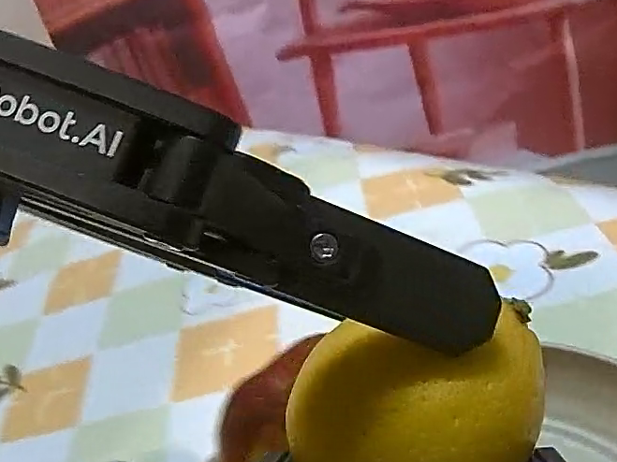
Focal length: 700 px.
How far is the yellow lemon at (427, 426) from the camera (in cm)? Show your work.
Actual span ≈ 4.7 cm
Edge pixels: (289, 444), (543, 412)
Span in pixels = √((543 − 289)² + (444 − 412)²) = 256 px
Depth = focal length × actual span / span in pixels = 700 × 4.7 / 256 = 12.9 cm
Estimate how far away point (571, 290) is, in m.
0.304
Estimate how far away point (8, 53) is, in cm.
7.2
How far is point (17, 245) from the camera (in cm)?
49.1
